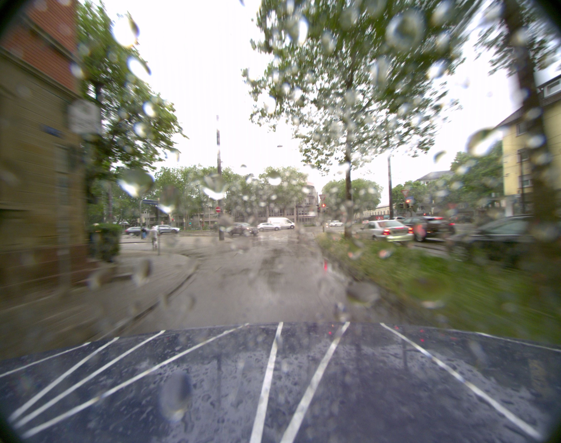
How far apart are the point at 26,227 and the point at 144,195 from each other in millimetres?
85726

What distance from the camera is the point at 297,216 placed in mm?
76735

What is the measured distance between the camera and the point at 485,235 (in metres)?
5.48

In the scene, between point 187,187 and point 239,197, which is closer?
point 187,187

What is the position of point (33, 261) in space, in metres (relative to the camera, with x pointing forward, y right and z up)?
(3.88, -4.88, -0.74)

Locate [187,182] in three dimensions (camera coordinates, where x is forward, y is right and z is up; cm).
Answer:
(5430, -2584, 1126)

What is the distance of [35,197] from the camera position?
400 centimetres

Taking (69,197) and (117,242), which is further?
(117,242)

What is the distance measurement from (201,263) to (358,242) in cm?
789

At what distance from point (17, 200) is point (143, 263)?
5.88m

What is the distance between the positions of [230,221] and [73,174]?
185ft

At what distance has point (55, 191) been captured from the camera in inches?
162

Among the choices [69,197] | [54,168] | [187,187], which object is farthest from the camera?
[187,187]

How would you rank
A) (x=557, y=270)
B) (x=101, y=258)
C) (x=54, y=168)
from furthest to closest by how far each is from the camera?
(x=101, y=258) > (x=54, y=168) > (x=557, y=270)

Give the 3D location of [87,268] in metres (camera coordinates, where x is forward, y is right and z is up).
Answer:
(5.07, -5.00, -1.15)

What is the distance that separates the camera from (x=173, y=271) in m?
7.18

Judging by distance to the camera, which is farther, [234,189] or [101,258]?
[234,189]

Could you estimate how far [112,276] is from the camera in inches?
210

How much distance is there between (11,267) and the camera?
11.7ft

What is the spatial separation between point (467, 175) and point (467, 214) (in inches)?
1881

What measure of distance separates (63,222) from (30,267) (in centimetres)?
110

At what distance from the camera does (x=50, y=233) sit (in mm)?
4227

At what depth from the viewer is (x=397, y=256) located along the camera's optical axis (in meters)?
6.40
